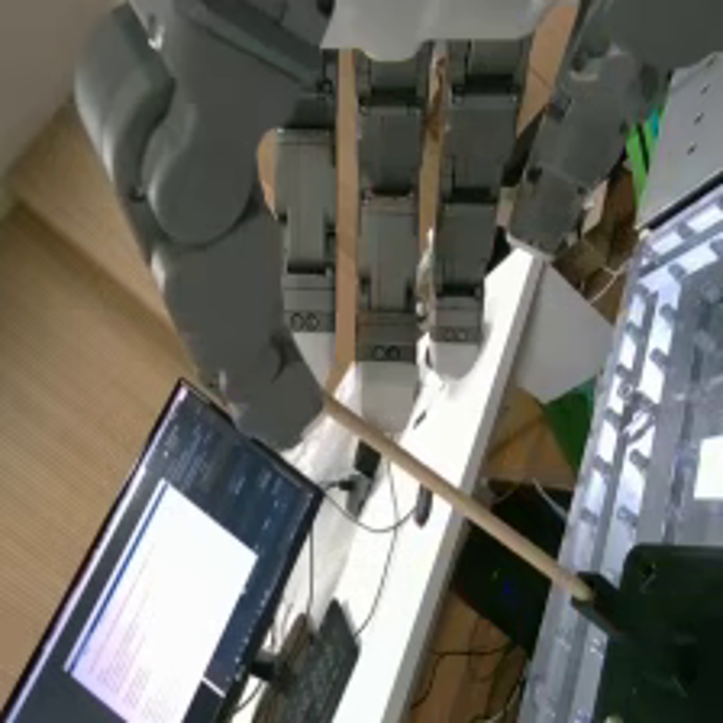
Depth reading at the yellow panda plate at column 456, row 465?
I can't spot any yellow panda plate.
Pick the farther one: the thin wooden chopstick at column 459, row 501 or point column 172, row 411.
Point column 172, row 411 is more distant.
